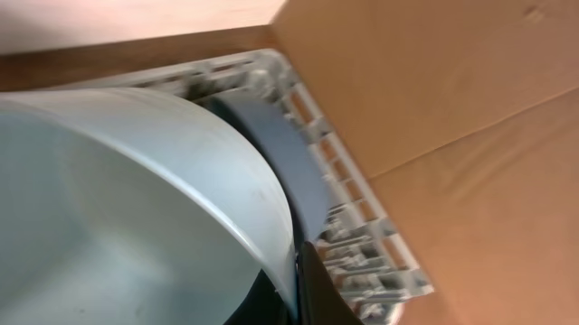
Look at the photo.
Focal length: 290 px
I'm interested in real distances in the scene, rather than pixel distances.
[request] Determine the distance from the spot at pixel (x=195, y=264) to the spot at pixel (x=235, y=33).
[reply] around 53.9cm
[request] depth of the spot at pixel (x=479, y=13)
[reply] around 40.4cm
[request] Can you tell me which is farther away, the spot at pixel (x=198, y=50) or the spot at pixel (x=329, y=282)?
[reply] the spot at pixel (x=198, y=50)
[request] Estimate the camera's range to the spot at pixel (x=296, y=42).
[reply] around 61.7cm
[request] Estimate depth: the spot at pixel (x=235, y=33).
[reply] around 57.8cm
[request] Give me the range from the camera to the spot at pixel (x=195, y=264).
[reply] around 13.4cm
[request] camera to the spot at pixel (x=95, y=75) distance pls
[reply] around 39.8cm
